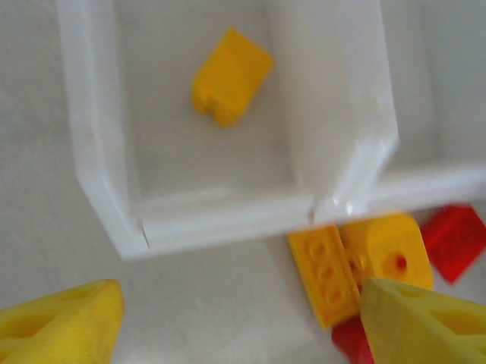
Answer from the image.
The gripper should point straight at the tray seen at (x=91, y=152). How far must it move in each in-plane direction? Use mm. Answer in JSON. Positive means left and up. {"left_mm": 54, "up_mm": 35}
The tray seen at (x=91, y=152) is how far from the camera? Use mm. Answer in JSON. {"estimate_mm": 108}
